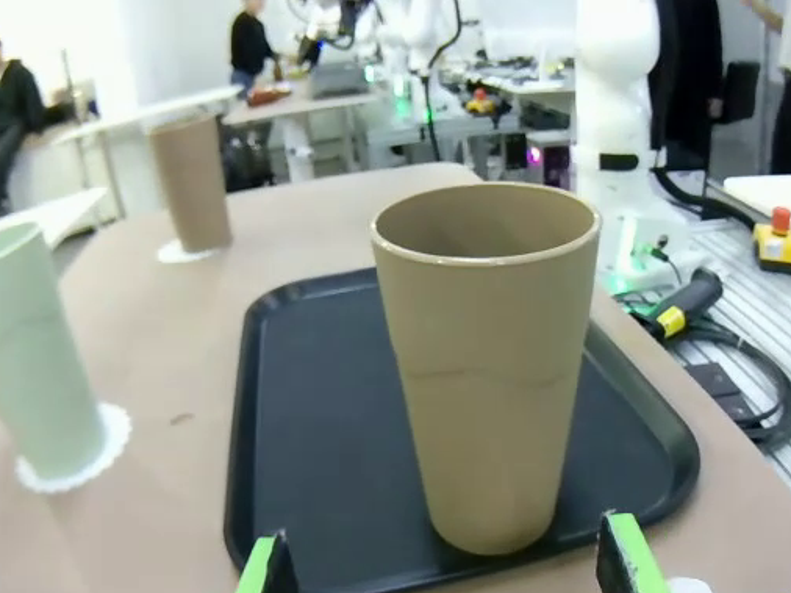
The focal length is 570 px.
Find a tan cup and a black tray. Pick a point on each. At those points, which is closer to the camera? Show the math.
Tan cup: at (485, 266), depth: about 16.9 cm
Black tray: at (322, 448), depth: about 34.0 cm
Compare the depths: 16.9 < 34.0
Answer: tan cup
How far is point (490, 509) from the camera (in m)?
0.24
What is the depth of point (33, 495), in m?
0.31
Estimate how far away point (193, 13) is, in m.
3.68
